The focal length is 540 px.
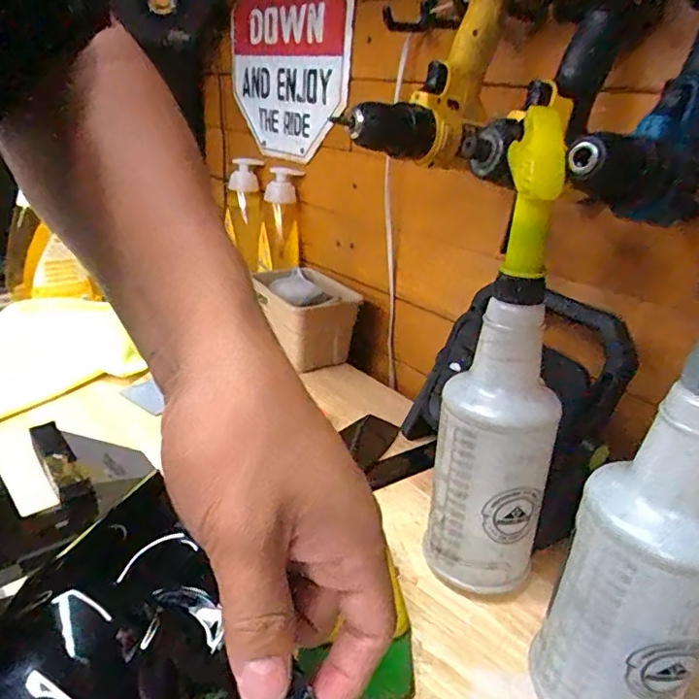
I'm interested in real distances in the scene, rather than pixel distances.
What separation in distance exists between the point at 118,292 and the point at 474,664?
1.091 feet

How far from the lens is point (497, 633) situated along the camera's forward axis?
39.2 cm

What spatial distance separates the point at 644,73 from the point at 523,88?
129 mm

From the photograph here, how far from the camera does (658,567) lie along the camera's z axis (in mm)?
265

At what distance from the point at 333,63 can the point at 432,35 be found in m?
0.21

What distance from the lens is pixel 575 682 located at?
1.039 feet

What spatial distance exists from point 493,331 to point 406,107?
241mm

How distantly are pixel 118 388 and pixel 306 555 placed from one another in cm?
54.7

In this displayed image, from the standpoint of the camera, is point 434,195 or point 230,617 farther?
point 434,195

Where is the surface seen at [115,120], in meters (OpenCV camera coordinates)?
(-0.113, -0.111, 0.260)

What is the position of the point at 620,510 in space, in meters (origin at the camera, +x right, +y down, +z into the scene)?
(0.143, 0.085, 0.283)

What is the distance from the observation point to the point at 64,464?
0.29 m

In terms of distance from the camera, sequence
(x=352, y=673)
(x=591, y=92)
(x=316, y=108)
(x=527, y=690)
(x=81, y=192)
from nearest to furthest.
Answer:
(x=352, y=673) → (x=81, y=192) → (x=527, y=690) → (x=591, y=92) → (x=316, y=108)

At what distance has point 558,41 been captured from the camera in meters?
0.51

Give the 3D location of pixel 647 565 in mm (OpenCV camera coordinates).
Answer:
(148, 108, 268)

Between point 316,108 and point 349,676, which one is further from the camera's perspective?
point 316,108

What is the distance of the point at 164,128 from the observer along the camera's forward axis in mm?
273

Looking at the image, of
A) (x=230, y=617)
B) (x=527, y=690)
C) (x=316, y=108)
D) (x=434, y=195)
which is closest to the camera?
(x=230, y=617)

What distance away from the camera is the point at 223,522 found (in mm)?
165

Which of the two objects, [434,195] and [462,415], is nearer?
[462,415]

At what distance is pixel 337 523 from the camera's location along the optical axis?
182mm

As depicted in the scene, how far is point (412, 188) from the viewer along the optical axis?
2.235ft

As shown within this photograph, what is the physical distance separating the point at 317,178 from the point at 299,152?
60 mm
